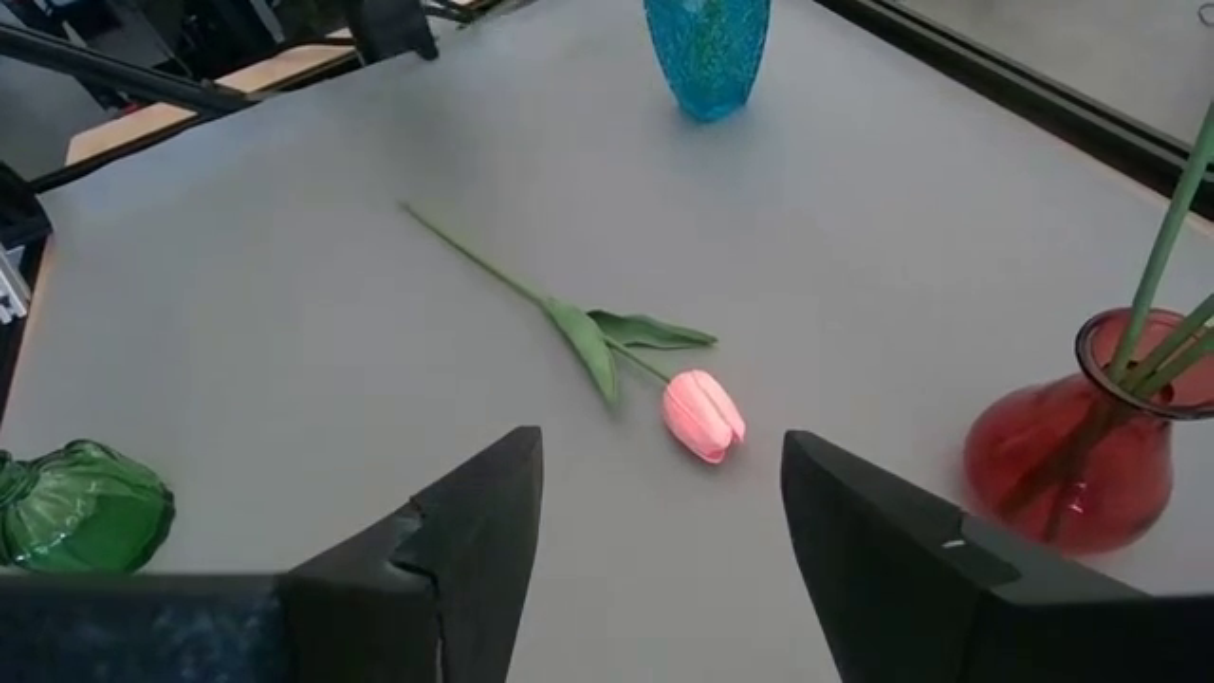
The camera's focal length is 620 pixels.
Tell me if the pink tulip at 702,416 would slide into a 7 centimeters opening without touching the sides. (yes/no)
yes

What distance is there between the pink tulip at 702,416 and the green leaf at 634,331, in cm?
Around 8 centimeters, point to point.

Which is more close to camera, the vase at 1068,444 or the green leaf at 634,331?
Looks like the vase.

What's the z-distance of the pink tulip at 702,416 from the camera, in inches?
12 inches.

